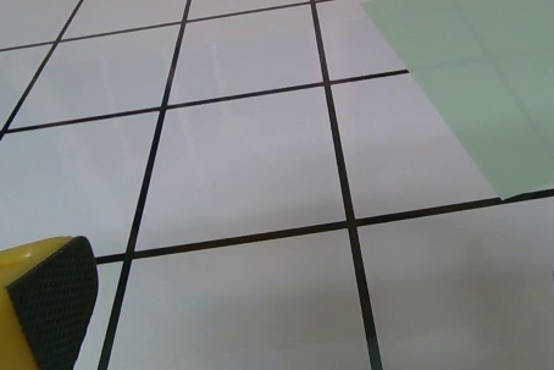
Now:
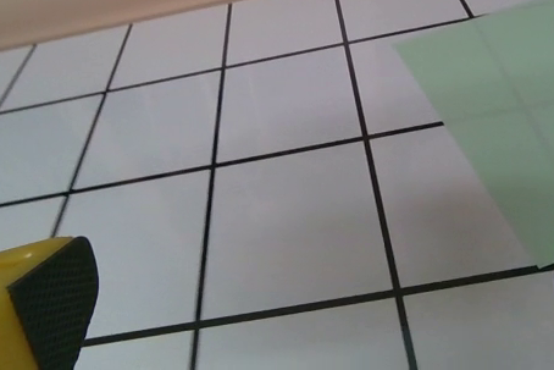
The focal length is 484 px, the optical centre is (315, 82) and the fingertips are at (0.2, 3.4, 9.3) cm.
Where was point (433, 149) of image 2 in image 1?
[396, 93]
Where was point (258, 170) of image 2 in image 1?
[211, 112]
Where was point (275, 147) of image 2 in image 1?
[231, 91]
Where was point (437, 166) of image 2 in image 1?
[399, 108]
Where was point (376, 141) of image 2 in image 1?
[337, 86]
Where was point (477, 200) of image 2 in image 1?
[440, 138]
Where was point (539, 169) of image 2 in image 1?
[505, 111]
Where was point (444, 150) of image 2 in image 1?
[408, 94]
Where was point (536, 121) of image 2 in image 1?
[502, 70]
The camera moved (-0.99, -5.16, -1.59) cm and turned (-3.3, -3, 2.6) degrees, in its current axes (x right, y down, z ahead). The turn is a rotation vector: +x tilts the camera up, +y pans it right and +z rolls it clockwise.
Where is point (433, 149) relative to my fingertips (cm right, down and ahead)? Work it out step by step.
In image 1: (396, 93)
Lens distortion: small
Corrected for the turn = (396, 93) rotated by (3.3, 3, -2.6) degrees = (422, 61)
Disparity in y = 61 − 149 = -88 px
Pixels from centre = 61 − 82 = -21 px
Depth = (focal length × move down − pixels from centre × move ahead) ÷ disparity = (484 × (-5.16) − (-21) × (-1.59)) ÷ (-88) = (-2497.44 − 33.39) ÷ (-88) = -2530.83 ÷ (-88) = 28.8 cm
Right of the camera = (x − centre x) × depth ÷ focal length = (433 − 315) × 28.8 ÷ 484 = 7.0 cm
Down from the camera = (y − centre y) × depth ÷ focal length = (149 − 82) × 28.8 ÷ 484 = 4.0 cm
From the fingertips = (right, down, depth) − fingertips = (7.0, 4.0, 28.8) − (0.2, 3.4, 9.3) = (6.8, 0.6, 19.5) cm
Between the fingers? no
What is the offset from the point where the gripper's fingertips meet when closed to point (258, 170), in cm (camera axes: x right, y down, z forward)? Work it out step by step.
In image 1: (211, 112)
Lens distortion: small
Corrected for the turn = (211, 112) rotated by (3.3, 3, -2.6) degrees = (238, 88)
Disparity in y = 88 − 170 = -82 px
Pixels from centre = 88 − 82 = 6 px
Depth = (focal length × move down − pixels from centre × move ahead) ÷ disparity = (484 × (-5.16) − 6 × (-1.59)) ÷ (-82) = (-2497.44 − (-9.54)) ÷ (-82) = -2487.9 ÷ (-82) = 30.3 cm
Right of the camera = (x − centre x) × depth ÷ focal length = (258 − 315) × 30.3 ÷ 484 = -3.6 cm
Down from the camera = (y − centre y) × depth ÷ focal length = (170 − 82) × 30.3 ÷ 484 = 5.5 cm
From the fingertips = (right, down, depth) − fingertips = (-3.6, 5.5, 30.3) − (0.2, 3.4, 9.3) = (-3.8, 2.1, 21.0) cm
Between the fingers? no
